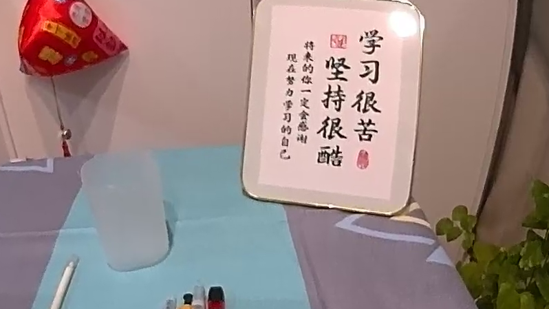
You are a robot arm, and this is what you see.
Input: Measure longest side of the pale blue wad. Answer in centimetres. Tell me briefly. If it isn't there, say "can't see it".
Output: can't see it
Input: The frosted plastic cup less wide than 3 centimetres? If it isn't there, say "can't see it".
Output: no
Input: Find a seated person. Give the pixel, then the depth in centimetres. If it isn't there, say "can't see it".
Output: can't see it
